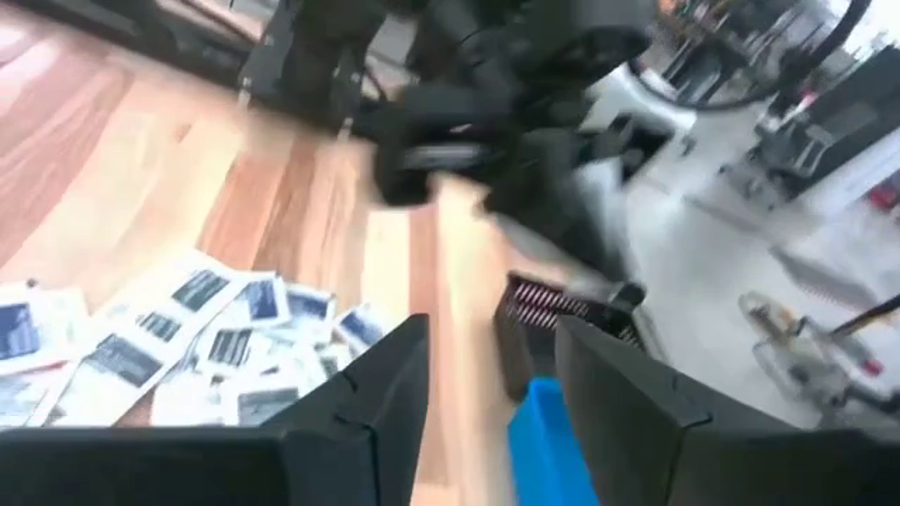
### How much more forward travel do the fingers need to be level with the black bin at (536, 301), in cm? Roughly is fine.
30 cm

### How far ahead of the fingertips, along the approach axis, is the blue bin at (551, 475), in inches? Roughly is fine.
5 in

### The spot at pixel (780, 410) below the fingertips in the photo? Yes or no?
yes

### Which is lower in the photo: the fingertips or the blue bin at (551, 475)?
the blue bin at (551, 475)

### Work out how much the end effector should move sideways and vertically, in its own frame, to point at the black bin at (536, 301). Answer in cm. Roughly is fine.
7 cm right, 14 cm down

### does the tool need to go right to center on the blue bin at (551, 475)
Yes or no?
yes

